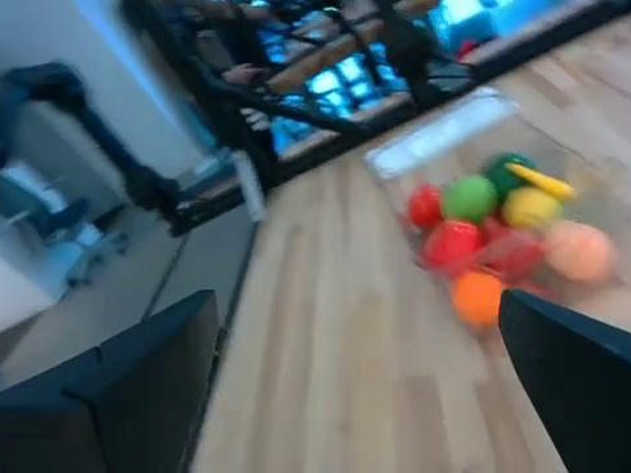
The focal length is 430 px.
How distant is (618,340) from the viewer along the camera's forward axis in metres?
0.077

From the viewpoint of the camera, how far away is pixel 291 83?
174.2cm

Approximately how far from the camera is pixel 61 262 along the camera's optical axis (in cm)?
339.0

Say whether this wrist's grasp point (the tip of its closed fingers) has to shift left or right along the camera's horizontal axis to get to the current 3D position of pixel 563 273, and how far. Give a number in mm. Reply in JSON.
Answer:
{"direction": "right", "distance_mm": 197}

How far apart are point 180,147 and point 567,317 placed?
4.136m

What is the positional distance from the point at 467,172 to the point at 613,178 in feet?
0.600

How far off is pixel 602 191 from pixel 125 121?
3988 millimetres

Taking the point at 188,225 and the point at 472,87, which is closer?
the point at 472,87

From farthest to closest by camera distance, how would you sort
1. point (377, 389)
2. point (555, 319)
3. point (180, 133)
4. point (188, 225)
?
point (180, 133) > point (188, 225) > point (377, 389) > point (555, 319)

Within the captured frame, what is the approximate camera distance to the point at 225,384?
52.2 cm

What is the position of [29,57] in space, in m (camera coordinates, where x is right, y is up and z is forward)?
(-2.295, 1.441, 3.493)

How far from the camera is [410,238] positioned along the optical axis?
1.772 feet

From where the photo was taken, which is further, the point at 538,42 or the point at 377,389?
the point at 538,42

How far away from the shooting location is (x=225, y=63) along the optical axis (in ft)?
6.817

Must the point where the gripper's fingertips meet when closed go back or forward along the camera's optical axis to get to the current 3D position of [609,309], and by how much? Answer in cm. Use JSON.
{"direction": "forward", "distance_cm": 22.9}

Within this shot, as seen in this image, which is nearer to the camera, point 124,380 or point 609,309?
point 124,380

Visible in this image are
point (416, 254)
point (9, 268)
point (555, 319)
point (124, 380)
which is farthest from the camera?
point (9, 268)

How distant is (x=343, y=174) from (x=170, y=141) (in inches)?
136.56

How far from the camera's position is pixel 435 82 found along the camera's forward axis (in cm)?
78.4

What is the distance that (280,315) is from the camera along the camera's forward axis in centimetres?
56.6

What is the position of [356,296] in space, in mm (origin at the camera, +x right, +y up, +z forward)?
(50, -72, 515)

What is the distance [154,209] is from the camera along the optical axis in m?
0.953

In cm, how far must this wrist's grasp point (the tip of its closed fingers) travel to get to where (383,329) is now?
35.8

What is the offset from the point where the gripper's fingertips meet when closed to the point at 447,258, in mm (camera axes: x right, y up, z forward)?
(113, -3, 299)

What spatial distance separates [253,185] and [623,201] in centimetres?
61.7

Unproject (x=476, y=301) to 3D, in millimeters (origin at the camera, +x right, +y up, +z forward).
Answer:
(139, -56, 365)

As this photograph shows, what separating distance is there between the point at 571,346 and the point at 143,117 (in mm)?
4140
